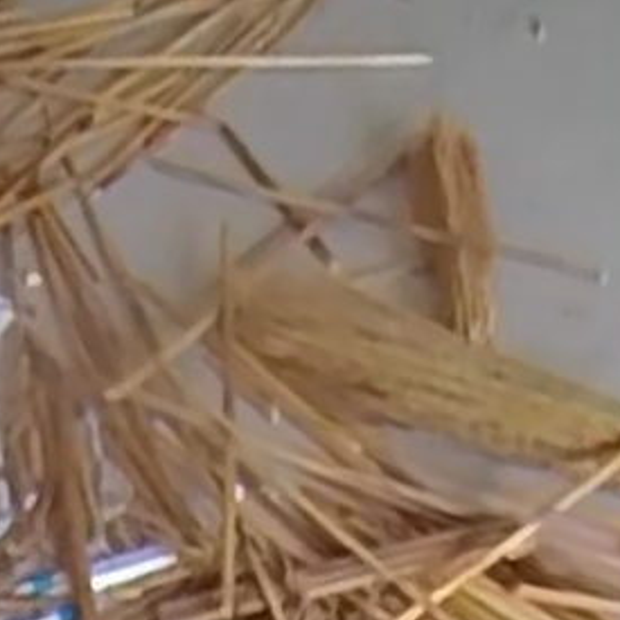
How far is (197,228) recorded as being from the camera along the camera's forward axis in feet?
4.068

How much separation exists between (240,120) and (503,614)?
0.544 metres

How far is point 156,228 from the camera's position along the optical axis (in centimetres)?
125.5

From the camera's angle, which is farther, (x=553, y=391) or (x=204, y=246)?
(x=204, y=246)

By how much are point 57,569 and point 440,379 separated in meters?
0.272

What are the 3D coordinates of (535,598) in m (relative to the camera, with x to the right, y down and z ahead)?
(0.130, 0.167, 0.962)

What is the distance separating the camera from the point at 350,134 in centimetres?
129.6

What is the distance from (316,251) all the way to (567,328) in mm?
187

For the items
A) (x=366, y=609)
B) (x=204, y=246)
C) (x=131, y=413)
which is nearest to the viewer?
(x=366, y=609)

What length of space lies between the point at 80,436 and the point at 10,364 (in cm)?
8.5

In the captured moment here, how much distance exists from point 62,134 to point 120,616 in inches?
18.14

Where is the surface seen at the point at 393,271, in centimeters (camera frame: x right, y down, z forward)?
(6.0, -2.8, 115.2)

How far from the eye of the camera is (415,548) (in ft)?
3.214

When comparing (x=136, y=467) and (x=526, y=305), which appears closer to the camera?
(x=136, y=467)

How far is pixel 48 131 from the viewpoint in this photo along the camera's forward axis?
1.268 metres

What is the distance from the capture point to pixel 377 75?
130.3 cm

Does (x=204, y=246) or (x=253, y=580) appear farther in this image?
(x=204, y=246)

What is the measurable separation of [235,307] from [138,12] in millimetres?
401

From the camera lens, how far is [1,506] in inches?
40.05

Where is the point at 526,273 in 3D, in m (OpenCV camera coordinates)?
(0.150, -0.026, 1.126)

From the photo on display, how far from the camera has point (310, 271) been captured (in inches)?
46.33

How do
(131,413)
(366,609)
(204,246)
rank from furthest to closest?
(204,246)
(131,413)
(366,609)

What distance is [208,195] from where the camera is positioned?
1237 millimetres
